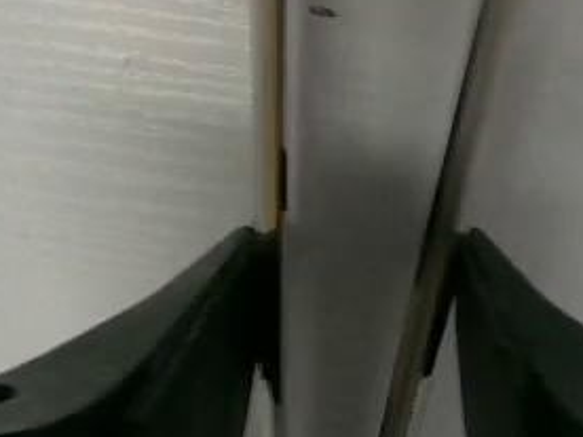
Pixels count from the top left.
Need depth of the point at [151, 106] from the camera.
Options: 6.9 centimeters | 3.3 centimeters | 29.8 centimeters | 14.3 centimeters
14.3 centimeters
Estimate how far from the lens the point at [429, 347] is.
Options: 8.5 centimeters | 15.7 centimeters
15.7 centimeters
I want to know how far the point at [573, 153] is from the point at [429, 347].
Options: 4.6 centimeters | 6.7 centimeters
4.6 centimeters
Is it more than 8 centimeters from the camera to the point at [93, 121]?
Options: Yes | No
Yes
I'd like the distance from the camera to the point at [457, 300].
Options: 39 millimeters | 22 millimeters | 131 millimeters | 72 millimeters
131 millimeters
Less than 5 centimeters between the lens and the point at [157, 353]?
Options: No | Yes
No
